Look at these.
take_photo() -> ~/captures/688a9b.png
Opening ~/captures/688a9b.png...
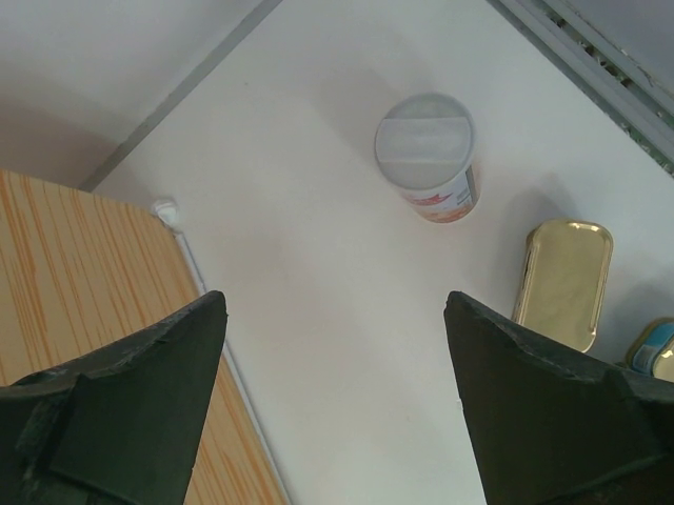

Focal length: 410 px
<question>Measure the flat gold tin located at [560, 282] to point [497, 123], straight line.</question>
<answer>About 15.7 cm apart.</answer>
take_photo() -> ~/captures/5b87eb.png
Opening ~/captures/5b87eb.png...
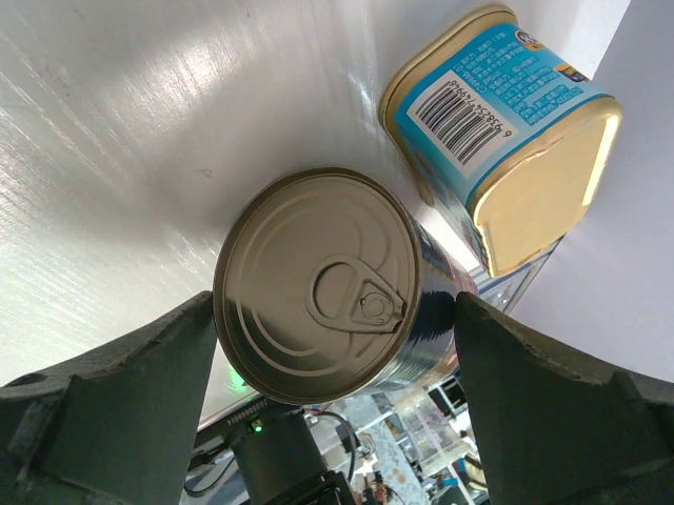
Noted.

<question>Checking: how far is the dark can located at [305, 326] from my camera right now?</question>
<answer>It's roughly 11.0 cm from the lens.</answer>
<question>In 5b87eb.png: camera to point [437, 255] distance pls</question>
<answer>Somewhere near 12.8 cm.</answer>
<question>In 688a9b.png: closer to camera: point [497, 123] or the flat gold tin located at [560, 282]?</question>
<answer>Closer: the flat gold tin located at [560, 282]</answer>
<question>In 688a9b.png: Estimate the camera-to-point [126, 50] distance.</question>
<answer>I'd say 44.7 cm.</answer>
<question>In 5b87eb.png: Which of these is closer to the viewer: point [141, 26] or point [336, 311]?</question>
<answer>Point [141, 26] is nearer the lens.</answer>
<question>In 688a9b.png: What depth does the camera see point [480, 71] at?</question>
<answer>About 37.5 cm from the camera.</answer>
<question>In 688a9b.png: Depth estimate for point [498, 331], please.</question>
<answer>Maybe 10.4 cm.</answer>
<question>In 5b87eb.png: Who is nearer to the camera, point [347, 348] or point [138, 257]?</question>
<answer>Point [347, 348], it seems.</answer>
